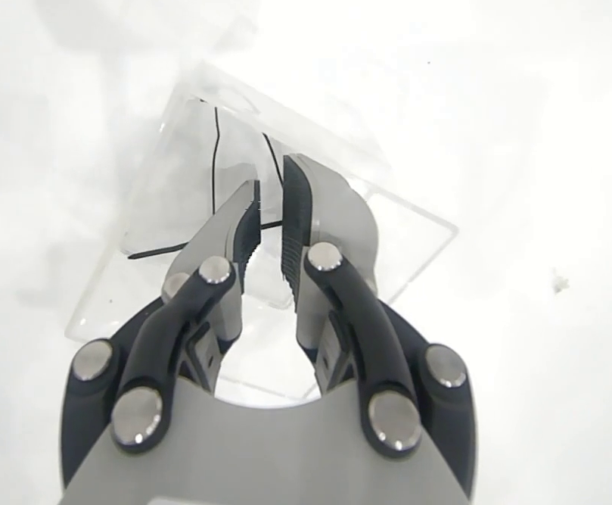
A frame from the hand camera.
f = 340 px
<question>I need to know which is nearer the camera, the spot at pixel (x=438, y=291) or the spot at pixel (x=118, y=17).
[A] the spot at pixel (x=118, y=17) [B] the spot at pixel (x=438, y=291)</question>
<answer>A</answer>
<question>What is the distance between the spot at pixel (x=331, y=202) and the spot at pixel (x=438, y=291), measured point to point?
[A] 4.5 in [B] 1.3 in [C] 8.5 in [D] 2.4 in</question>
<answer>A</answer>
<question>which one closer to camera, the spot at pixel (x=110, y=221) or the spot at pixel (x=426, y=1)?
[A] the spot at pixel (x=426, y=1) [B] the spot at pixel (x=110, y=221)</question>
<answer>A</answer>
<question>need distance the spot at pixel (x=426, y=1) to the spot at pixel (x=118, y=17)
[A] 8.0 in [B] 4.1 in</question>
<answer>B</answer>
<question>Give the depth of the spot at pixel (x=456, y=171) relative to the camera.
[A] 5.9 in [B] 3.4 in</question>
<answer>A</answer>
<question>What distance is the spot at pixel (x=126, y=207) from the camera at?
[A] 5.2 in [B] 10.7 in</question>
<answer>A</answer>
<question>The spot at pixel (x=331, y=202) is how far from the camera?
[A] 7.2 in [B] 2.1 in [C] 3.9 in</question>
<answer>C</answer>
